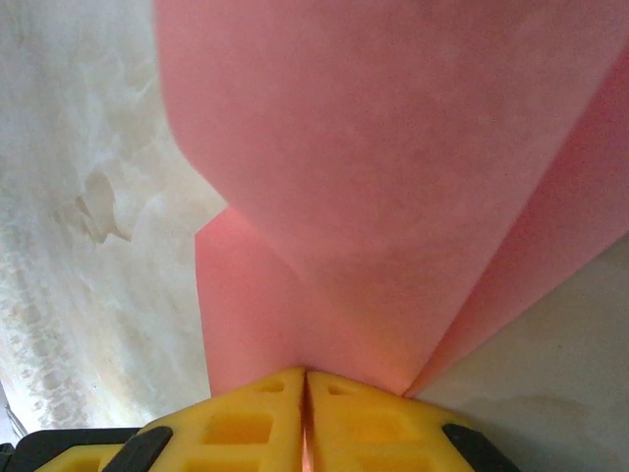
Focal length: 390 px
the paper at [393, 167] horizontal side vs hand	right
